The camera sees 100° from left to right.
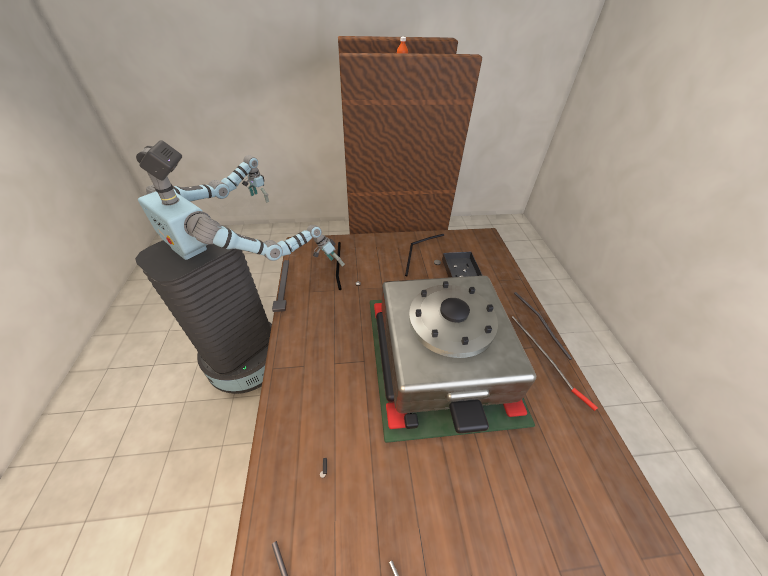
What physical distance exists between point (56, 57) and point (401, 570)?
3.637 m

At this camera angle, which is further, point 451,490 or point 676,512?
point 676,512

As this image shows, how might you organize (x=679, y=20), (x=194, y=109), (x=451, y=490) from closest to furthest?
(x=451, y=490) < (x=679, y=20) < (x=194, y=109)

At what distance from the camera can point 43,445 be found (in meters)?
1.885

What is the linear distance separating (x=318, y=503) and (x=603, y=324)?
101.85 inches

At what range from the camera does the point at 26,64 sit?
2.048 metres

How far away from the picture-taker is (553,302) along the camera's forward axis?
2793 mm

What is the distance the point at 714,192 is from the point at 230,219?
3825mm

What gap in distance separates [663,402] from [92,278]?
4.200 meters

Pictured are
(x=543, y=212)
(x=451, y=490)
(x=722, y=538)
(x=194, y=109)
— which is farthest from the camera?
(x=543, y=212)

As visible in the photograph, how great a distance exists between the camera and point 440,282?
144.3cm

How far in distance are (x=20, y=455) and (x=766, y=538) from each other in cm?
405.3

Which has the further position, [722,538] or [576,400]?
[722,538]

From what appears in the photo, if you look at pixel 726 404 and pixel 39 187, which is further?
pixel 39 187

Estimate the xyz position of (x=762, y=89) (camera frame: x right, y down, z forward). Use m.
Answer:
(1.835, -0.962, 1.567)

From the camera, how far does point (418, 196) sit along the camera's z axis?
208.8 cm

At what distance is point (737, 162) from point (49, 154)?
13.528ft

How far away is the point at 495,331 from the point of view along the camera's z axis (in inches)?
47.45

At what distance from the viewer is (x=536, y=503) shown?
1.062m

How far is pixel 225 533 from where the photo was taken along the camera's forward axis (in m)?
1.621

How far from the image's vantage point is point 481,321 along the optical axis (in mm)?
1221

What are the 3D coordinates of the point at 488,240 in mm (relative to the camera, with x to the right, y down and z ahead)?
(667, -303, 2062)

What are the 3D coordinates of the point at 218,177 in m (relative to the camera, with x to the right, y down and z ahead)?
(-1.579, -1.054, 3.085)
